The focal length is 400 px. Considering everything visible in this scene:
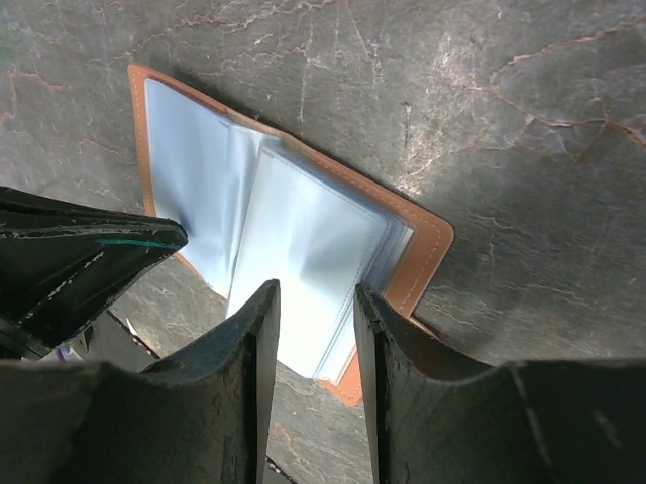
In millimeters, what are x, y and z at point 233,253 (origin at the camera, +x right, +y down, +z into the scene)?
(-41, 5, 185)

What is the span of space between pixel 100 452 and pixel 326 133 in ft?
0.412

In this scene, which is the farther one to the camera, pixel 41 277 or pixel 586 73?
pixel 41 277

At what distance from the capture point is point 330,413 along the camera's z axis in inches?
8.05

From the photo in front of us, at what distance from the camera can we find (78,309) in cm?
18.4

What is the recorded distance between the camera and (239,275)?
0.601 feet

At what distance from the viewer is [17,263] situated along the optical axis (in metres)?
0.162

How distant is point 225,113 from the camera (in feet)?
0.526

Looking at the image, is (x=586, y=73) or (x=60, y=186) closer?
(x=586, y=73)

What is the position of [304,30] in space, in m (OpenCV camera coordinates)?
(-0.006, -0.072, 0.133)

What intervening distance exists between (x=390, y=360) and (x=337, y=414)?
13.7 cm

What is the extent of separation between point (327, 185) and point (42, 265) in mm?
130

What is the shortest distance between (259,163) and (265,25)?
1.94 inches

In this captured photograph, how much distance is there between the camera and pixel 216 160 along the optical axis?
6.61 inches

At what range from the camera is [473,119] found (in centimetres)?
11.2

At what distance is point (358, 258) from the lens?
0.140m

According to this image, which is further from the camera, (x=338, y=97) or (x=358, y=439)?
(x=358, y=439)
